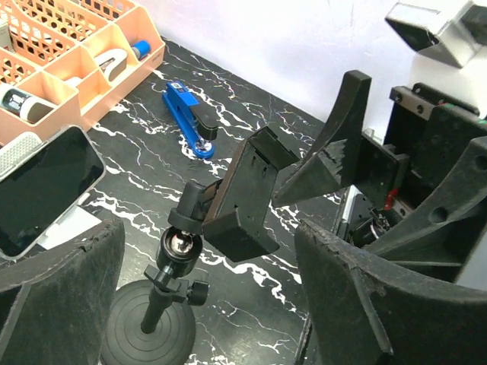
Question: Which answer, left or right, is the mistaken side of the gripper where the phone sits in the camera view?
Answer: Right

Question: If only the left half of the picture were blacked out, would the phone be mostly blacked out too?
Answer: Yes

